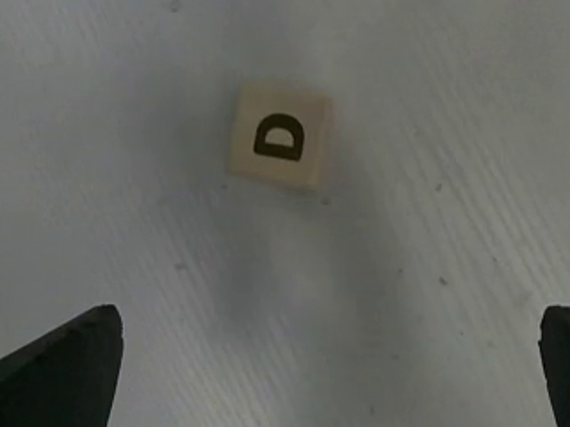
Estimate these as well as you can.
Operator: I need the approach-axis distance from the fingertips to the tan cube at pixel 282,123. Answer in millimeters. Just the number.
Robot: 81
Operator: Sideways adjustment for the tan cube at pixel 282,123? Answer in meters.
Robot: left 0.017
